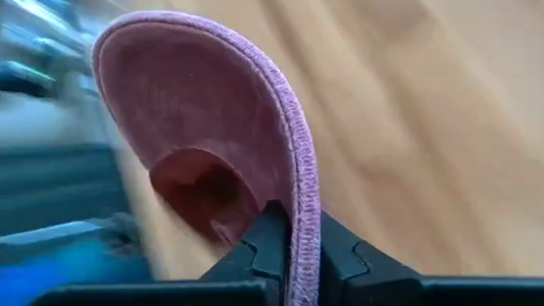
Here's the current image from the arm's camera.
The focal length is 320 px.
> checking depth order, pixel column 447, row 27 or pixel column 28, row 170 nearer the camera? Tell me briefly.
The nearer one is pixel column 447, row 27.
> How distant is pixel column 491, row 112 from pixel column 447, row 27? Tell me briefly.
Around 5.2 centimeters.
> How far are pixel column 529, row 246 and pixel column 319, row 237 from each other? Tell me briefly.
About 14.1 centimeters apart.
